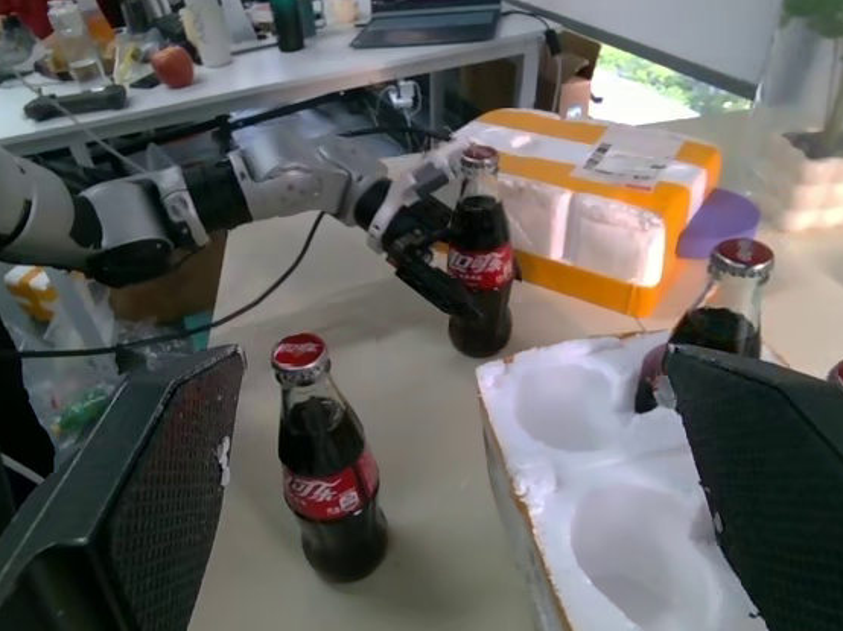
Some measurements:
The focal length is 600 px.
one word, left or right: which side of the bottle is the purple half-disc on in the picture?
right
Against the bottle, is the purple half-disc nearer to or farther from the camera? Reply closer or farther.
farther
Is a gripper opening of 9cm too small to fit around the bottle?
no
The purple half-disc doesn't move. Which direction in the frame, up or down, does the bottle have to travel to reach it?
up
